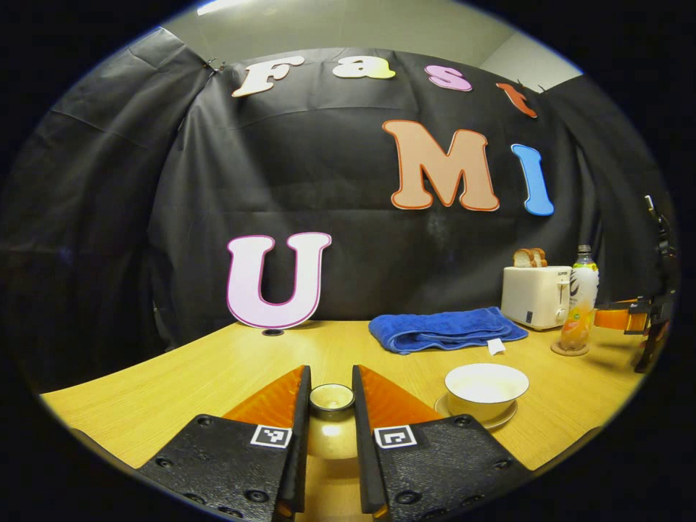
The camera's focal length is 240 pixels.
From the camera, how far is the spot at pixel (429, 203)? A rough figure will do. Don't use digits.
six hundred forty millimetres

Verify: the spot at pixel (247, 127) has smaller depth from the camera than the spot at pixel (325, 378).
no

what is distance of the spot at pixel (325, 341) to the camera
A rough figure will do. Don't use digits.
five hundred ten millimetres

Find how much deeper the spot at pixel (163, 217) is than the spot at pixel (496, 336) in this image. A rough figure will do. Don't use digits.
one hundred ninety-three millimetres

